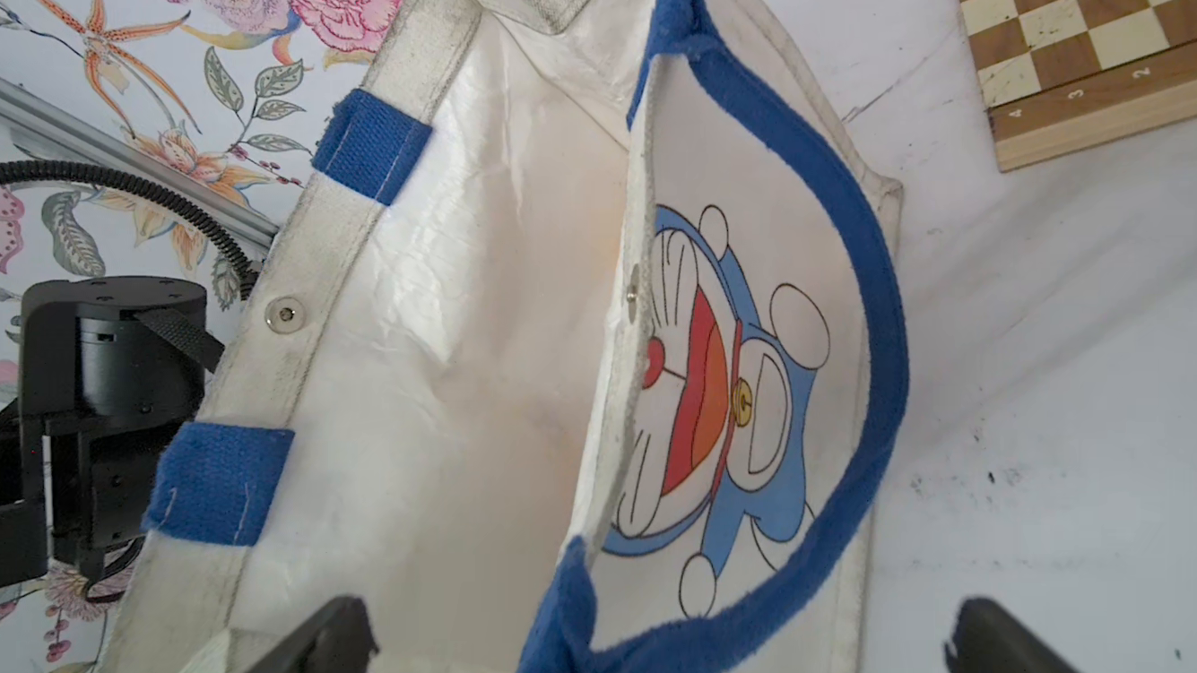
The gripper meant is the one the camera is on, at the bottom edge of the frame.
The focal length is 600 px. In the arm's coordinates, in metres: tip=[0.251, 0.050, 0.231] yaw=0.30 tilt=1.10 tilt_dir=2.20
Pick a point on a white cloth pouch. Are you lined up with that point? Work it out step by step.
White cloth pouch: at (566, 352)
Going straight down, the gripper lands at: (936, 668)
Error right in the picture ≈ -0.157 m
Error up in the picture ≈ 0.146 m
Picture right, in the arm's axes = (cos(yaw), sin(yaw)) = (cos(0.30), sin(0.30)) = (0.955, 0.296)
Picture up, in the arm's axes = (-sin(yaw), cos(yaw)) = (-0.296, 0.955)
Move = error right · picture right + error up · picture up = -0.157 · (0.955, 0.296) + 0.146 · (-0.296, 0.955) = (-0.193, 0.093) m
New position = tip + move = (0.251, 0.050) + (-0.193, 0.093) = (0.058, 0.143) m
Distance to move = √((-0.193)² + 0.093²) = 0.214 m
Lined up (within 0.02 m)? 0.214 ≥ 0.02, so no
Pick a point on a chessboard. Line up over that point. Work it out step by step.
Chessboard: at (1134, 16)
Going straight down, the gripper lands at: (936, 668)
Error right in the picture ≈ 0.151 m
Error up in the picture ≈ 0.254 m
Picture right, in the arm's axes = (cos(yaw), sin(yaw)) = (cos(0.30), sin(0.30)) = (0.955, 0.296)
Picture up, in the arm's axes = (-sin(yaw), cos(yaw)) = (-0.296, 0.955)
Move = error right · picture right + error up · picture up = 0.151 · (0.955, 0.296) + 0.254 · (-0.296, 0.955) = (0.069, 0.287) m
New position = tip + move = (0.251, 0.050) + (0.069, 0.287) = (0.320, 0.337) m
Distance to move = √(0.069² + 0.287²) = 0.295 m
Lined up already (within 0.02 m)? 0.295 ≥ 0.02, so no
